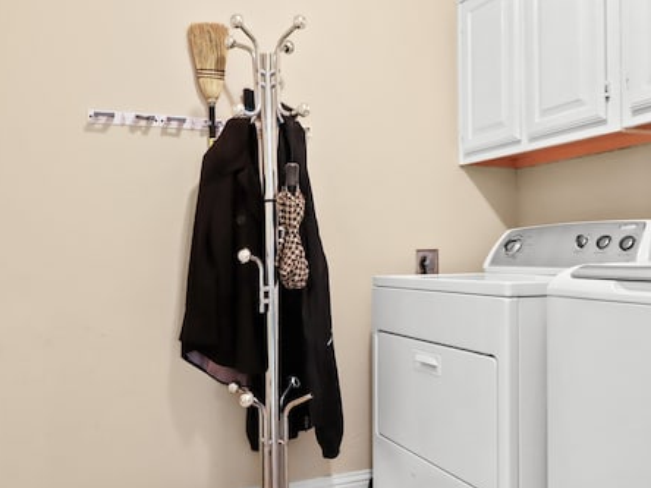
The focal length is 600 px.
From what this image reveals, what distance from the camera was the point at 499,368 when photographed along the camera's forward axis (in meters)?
1.65

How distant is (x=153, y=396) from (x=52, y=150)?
0.90m

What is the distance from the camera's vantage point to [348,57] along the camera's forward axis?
2373mm

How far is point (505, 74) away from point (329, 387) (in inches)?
52.8

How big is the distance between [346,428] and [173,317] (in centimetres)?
83

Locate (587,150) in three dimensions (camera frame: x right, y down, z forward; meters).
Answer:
(0.99, -0.36, 2.32)

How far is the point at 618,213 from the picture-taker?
7.33ft

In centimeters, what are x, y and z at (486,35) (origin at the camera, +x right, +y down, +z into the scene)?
(63, -82, 240)

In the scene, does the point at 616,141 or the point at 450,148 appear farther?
the point at 450,148

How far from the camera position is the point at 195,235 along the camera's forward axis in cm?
192

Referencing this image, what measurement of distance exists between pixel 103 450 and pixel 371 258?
1.20m

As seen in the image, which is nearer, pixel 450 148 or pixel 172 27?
pixel 172 27

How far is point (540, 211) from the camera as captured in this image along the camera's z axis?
2.59m

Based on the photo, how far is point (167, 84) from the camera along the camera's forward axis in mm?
2076

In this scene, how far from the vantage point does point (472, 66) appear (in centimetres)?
248

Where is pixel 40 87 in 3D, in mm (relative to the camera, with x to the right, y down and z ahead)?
(-928, -510, 1914)

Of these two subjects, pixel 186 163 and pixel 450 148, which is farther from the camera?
pixel 450 148

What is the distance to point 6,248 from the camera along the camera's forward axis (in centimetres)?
187

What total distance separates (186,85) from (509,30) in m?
1.21

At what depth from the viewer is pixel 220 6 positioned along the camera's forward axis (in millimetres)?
2161

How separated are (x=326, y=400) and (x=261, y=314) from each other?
36cm
